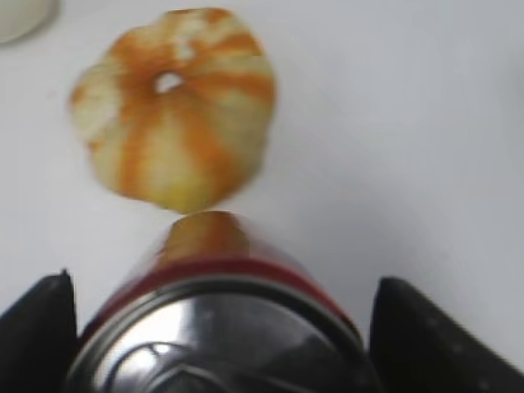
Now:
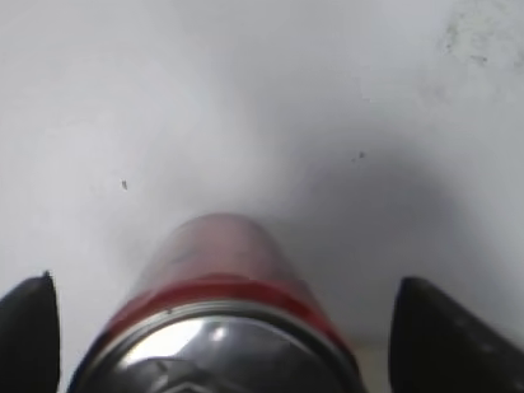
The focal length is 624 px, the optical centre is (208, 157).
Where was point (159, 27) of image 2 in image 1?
[495, 141]
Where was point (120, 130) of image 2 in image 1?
[453, 211]
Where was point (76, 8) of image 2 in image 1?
[434, 115]
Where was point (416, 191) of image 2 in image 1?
out of view
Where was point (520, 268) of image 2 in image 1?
out of view
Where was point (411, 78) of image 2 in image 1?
out of view
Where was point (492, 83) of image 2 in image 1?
out of view
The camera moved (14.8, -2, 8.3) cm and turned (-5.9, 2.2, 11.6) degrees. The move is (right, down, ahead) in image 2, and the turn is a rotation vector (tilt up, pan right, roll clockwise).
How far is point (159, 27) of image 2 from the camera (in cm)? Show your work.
Same point in image 1: (495, 141)
Lens distortion: small
With the camera's turn undone = (495, 141) rotated by (5.9, -2.2, -11.6) degrees = (455, 23)
Parallax in x = 455 − 159 = 296 px
Pixels from centre = 455 − 208 = 247 px
Depth = (focal length × move right − pixels from centre × move ahead) ÷ parallax = (624 × 14.8 − 247 × 8.3) ÷ 296 = (9235.2 − 2050.1) ÷ 296 = 7185.1 ÷ 296 = 24.3 cm
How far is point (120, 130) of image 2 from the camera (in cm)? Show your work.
Same point in image 1: (453, 211)
Lens distortion: small
With the camera's turn undone = (453, 211) rotated by (5.9, -2.2, -11.6) degrees = (425, 99)
Parallax in x = 425 − 120 = 305 px
Pixels from centre = 425 − 208 = 217 px
Depth = (focal length × move right − pixels from centre × move ahead) ÷ parallax = (624 × 14.8 − 217 × 8.3) ÷ 305 = (9235.2 − 1801.1) ÷ 305 = 7434.1 ÷ 305 = 24.4 cm
